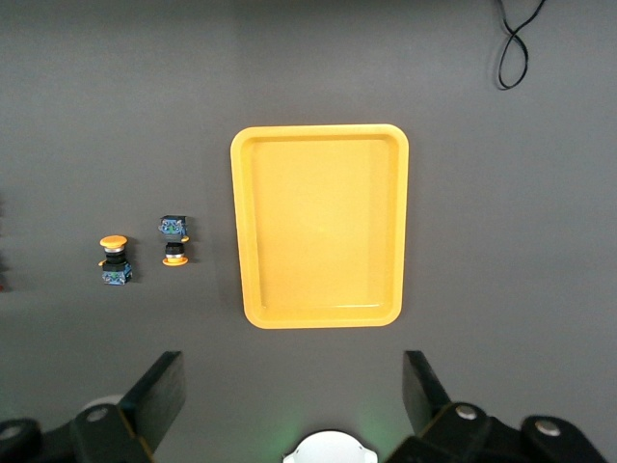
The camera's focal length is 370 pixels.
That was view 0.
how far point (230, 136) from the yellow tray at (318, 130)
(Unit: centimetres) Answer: 13.9 cm
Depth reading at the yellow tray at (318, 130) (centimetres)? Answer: 54.5 cm
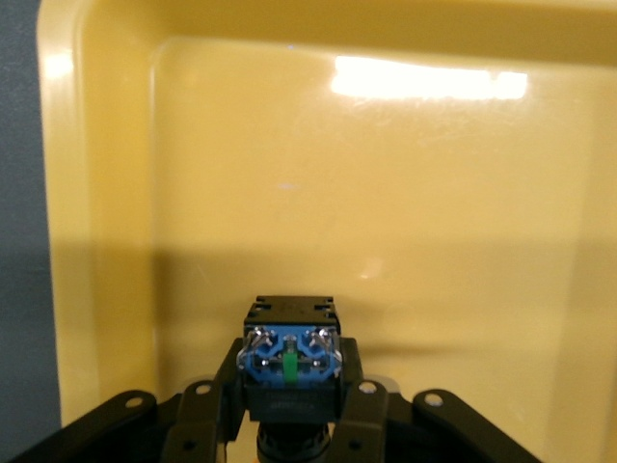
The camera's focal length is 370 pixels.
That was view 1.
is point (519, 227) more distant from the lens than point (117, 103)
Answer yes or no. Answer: Yes
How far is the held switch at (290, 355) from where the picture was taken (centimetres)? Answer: 12.7 cm
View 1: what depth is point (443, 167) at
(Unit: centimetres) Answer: 15.9 cm
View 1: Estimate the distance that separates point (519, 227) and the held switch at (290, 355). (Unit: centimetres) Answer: 11.5 cm
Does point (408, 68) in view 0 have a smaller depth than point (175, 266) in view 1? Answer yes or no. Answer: No
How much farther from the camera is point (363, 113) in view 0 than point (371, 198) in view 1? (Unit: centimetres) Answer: 40.6 cm
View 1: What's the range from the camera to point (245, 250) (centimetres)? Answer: 16.1 cm
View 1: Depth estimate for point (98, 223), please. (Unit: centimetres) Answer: 13.0 cm
